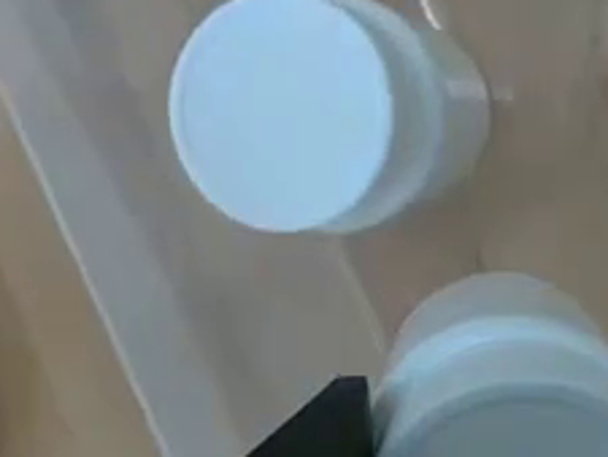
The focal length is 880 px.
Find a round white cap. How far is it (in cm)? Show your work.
Position in the image: (279, 93)
Edge pixels: (171, 110), (393, 110)
Size in the image = 393 - 171 = 222 px
Actual size ≈ 3.4 cm
Distance from the camera = focal length * actual size / size in the image = 880 * 3.4 / 222 = 13.5 cm
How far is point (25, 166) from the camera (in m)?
0.22
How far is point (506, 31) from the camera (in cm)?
19.2
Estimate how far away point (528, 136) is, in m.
0.19
